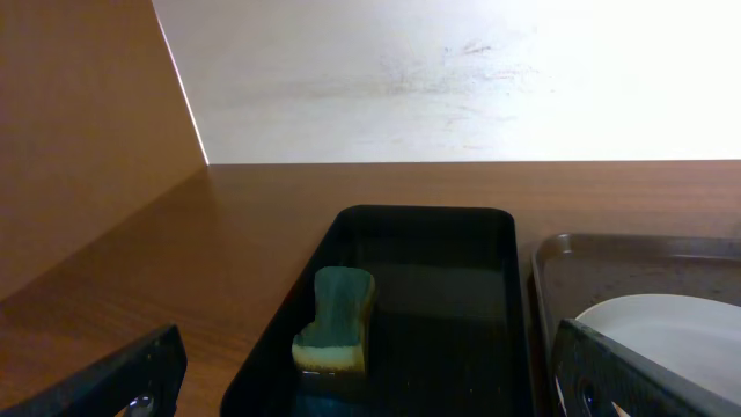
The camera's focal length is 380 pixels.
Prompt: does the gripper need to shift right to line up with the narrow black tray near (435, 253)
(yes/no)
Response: Yes

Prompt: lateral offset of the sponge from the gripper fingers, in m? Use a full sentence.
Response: Seen from the wrist camera, the sponge is offset from the fingertips by 0.031 meters left.

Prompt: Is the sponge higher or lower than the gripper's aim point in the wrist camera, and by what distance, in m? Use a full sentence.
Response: The gripper-frame vertical offset from the gripper line to the sponge comes out to 0.141 meters down.

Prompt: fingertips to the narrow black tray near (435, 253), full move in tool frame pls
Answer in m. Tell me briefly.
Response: Move 0.070 meters right, 0.148 meters down and 0.273 meters forward.

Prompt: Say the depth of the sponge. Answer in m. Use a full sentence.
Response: Along the camera's viewing axis, the sponge is 0.275 meters out.

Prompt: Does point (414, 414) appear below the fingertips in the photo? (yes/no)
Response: Yes.

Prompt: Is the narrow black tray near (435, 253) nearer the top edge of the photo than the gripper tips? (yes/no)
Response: Yes.

